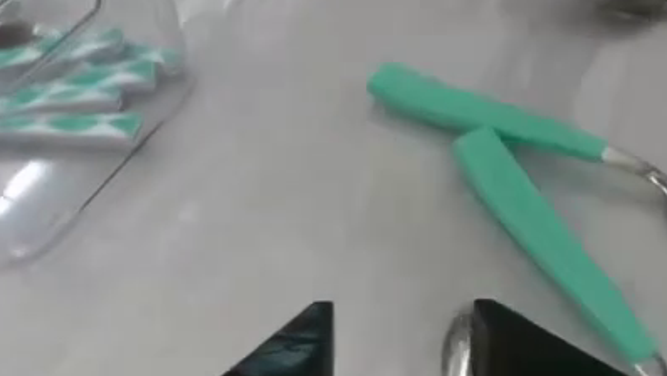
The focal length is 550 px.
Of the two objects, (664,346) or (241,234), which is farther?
(241,234)

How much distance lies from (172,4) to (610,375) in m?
0.353

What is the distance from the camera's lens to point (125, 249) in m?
0.239

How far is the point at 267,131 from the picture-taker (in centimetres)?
27.2

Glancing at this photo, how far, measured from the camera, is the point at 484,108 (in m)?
0.243

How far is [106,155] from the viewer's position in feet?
0.917

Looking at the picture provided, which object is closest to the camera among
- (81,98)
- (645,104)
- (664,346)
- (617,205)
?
(664,346)

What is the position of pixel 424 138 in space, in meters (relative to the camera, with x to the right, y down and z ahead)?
(0.042, -0.022, 0.253)

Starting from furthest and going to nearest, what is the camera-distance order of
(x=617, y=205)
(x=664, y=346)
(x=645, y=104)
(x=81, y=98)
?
(x=81, y=98), (x=645, y=104), (x=617, y=205), (x=664, y=346)

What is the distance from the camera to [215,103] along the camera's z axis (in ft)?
0.959

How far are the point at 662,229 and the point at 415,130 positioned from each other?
0.364ft

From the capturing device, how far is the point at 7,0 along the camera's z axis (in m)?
0.394

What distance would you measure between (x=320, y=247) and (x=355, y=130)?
68mm

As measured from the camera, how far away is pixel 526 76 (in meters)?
0.269

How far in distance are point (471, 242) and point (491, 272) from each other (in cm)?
1.5

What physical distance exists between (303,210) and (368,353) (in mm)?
72

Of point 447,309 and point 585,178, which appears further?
point 585,178

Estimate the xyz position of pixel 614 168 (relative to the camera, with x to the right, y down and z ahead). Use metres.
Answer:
(0.117, -0.008, 0.226)

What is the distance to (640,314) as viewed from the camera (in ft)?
0.605

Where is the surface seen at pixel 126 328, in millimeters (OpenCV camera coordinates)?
(-82, 56, 213)

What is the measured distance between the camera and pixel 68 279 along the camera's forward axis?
9.17 inches

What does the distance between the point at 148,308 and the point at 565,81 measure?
0.215 metres

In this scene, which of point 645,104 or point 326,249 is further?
point 645,104
